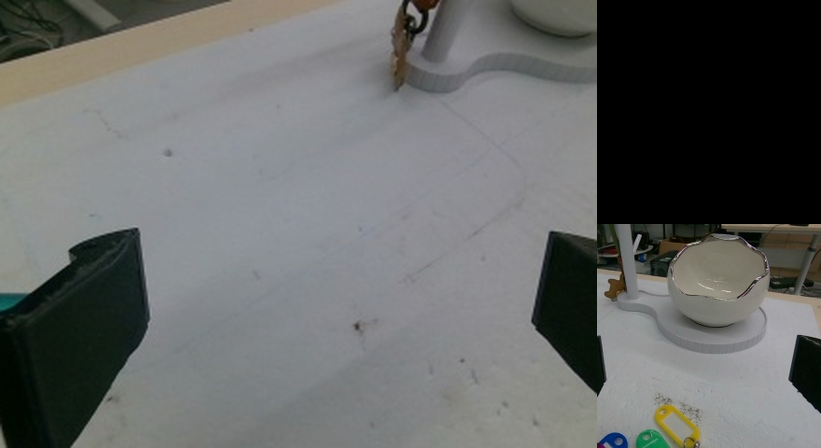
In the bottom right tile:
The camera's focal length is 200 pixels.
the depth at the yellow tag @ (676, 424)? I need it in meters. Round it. Around 0.18 meters
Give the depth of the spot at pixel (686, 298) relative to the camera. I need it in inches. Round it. Around 10 inches
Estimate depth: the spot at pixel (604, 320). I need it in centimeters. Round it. Around 31 centimeters
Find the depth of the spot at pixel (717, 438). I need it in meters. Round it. Around 0.17 meters
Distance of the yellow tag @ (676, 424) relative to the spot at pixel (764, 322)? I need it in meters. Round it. Around 0.20 meters
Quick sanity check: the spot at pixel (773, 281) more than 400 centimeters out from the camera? No
